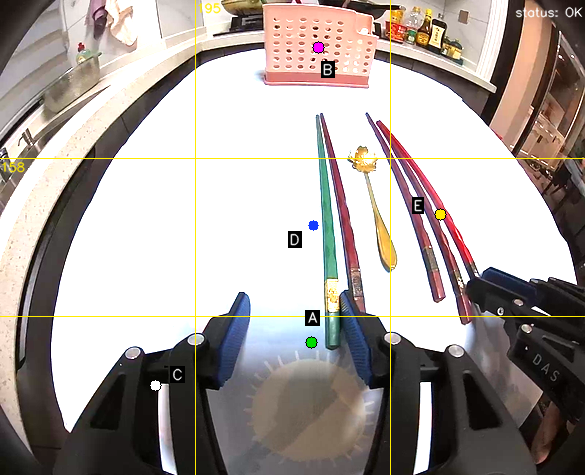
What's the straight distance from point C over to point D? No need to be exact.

Roughly 13 cm

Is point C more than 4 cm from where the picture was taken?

Yes

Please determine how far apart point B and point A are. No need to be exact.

Roughly 37 cm

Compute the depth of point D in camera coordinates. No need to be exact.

Roughly 15 cm

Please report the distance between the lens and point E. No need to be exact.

Roughly 16 cm

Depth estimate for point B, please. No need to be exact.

Roughly 25 cm

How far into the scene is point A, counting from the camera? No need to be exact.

Roughly 11 cm

